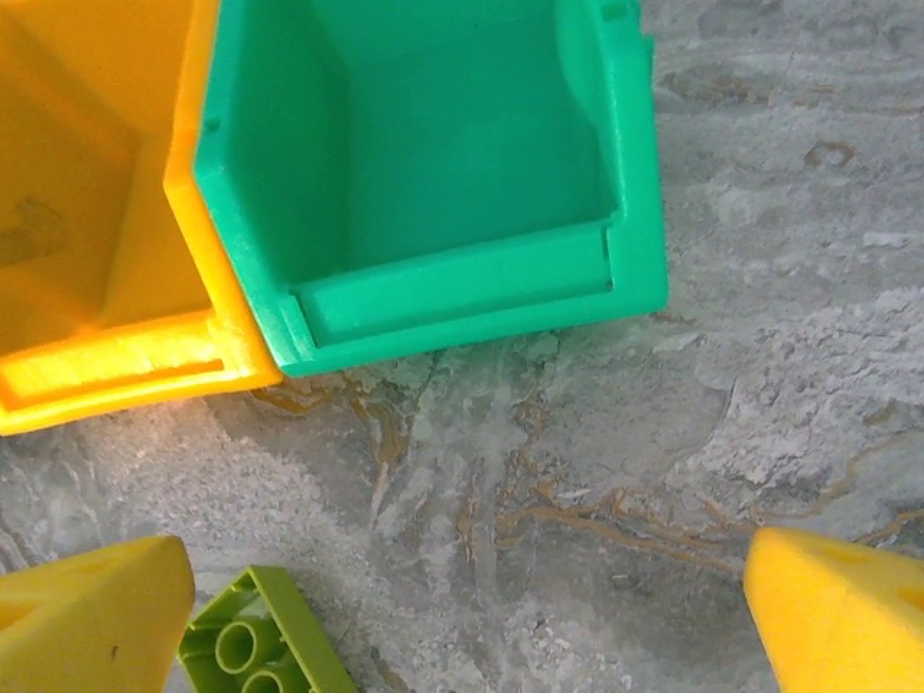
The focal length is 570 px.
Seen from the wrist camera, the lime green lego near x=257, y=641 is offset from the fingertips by 5.9 centimetres to the left.
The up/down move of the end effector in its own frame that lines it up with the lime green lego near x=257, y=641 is 7.1 centimetres down.
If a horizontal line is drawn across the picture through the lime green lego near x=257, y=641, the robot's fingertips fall above it.
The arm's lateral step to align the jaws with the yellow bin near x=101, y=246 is 17.1 centimetres to the left.
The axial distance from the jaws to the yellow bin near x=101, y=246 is 18.9 centimetres.
